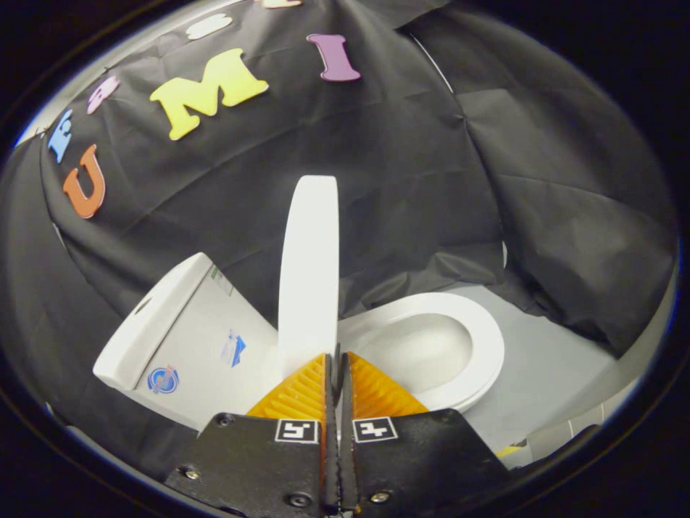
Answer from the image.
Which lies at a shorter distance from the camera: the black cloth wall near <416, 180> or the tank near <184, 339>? The closer one is the tank.
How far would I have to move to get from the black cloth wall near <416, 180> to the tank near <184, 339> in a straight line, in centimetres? I get 99.5 cm.
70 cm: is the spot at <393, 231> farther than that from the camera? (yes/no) yes
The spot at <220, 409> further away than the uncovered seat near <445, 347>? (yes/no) no
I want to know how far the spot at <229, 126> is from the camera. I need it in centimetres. I'd estimate 59.6 cm.
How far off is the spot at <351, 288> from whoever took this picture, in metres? That's 1.152 m.
